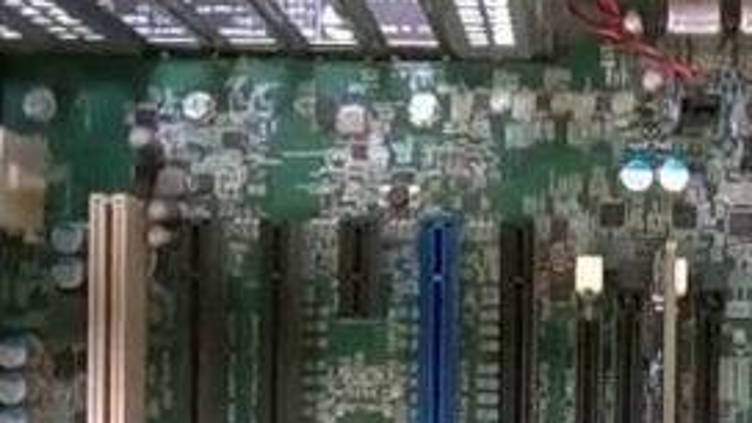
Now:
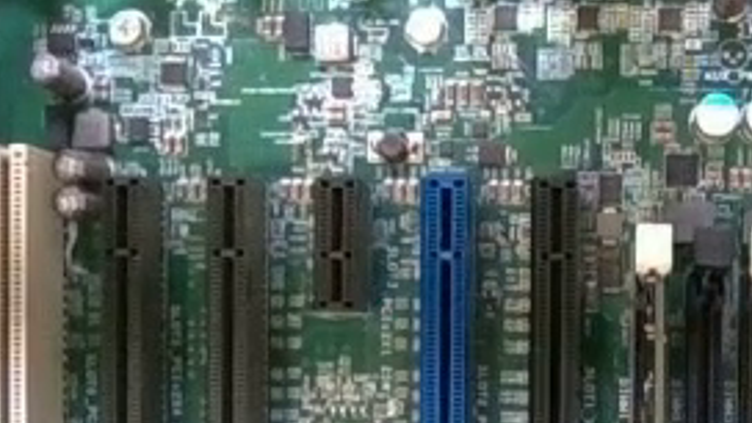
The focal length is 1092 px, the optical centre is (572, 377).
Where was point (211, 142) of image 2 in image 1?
[260, 192]
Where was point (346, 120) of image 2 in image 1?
[362, 176]
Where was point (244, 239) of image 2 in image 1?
[287, 265]
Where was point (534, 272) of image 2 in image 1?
[503, 290]
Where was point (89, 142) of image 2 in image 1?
[167, 191]
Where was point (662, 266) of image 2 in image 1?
[595, 287]
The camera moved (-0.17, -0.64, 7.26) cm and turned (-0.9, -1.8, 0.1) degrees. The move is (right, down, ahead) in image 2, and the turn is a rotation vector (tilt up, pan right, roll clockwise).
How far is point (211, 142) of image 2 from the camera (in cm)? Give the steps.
Same point in image 1: (260, 192)
Lens distortion: small
Without the rotation = (260, 192) rotated by (0.9, 1.8, -0.1) degrees = (296, 176)
Shift in x = 296 - 211 = 85 px
Pixels from centre = 296 - 572 = -276 px
Depth = (focal length · move right - pixels from centre · move ahead) / shift = (1092 · (-0.17) - (-276) · 7.26) / 85 = (-185.64 - (-2003.76)) / 85 = 1818.12 / 85 = 21.4 cm
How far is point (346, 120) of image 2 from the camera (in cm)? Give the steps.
Same point in image 1: (362, 176)
Lens distortion: small
Without the rotation = (362, 176) rotated by (0.9, 1.8, -0.1) degrees = (396, 160)
Shift in x = 396 - 346 = 50 px
Pixels from centre = 396 - 572 = -176 px
Depth = (focal length · move right - pixels from centre · move ahead) / shift = (1092 · (-0.17) - (-176) · 7.26) / 50 = (-185.64 - (-1277.76)) / 50 = 1092.12 / 50 = 21.8 cm
